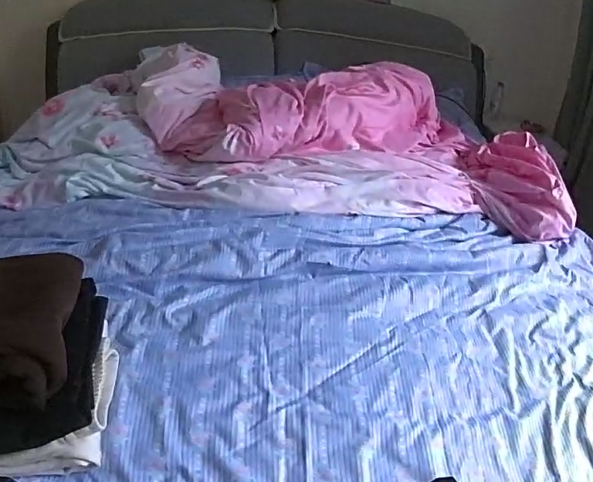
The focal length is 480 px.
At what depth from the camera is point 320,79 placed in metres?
1.133

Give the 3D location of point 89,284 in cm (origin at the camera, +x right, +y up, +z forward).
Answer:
(-26.9, -5.1, 57.8)

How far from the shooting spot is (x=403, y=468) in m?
0.521

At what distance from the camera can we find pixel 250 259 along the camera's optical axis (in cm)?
78.5

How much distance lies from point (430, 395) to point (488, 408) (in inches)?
3.75

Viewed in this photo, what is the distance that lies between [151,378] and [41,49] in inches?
80.49

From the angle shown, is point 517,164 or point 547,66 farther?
point 547,66

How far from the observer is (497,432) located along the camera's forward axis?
58.2cm

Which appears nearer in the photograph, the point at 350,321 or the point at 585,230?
the point at 350,321

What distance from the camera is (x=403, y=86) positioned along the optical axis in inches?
49.09

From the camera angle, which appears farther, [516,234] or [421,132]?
[421,132]

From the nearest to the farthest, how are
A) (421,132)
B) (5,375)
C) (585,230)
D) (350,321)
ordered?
(5,375) → (350,321) → (421,132) → (585,230)

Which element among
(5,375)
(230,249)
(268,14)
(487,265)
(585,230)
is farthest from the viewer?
(585,230)

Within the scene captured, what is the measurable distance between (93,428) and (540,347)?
2.342 feet

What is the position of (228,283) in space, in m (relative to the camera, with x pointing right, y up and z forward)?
(-0.109, -0.067, 0.755)

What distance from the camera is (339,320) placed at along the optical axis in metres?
0.715

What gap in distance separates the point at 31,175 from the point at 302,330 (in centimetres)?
78.2

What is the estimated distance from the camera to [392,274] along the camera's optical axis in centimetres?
81.9

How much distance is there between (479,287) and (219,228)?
0.490 meters

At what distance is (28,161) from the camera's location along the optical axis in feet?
3.497

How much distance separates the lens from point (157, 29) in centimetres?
176.4

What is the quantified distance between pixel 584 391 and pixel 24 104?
2498 mm

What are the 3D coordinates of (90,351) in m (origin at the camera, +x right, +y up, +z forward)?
(-0.238, -0.123, 0.504)
